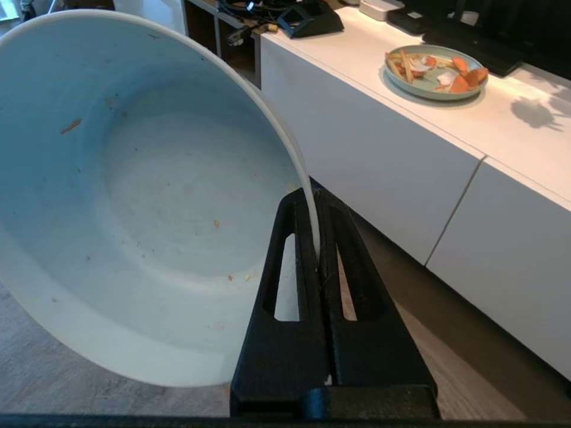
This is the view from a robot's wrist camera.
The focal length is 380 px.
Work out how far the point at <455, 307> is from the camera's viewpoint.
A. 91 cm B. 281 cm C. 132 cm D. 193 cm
A
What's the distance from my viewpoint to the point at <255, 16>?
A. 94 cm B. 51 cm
A
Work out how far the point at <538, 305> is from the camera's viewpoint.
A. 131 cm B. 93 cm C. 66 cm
C
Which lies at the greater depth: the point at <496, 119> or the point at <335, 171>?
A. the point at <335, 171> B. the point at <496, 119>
A
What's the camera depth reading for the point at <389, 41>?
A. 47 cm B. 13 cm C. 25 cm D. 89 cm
D
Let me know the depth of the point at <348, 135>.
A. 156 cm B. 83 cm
B
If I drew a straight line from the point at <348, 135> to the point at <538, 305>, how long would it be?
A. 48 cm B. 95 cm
A
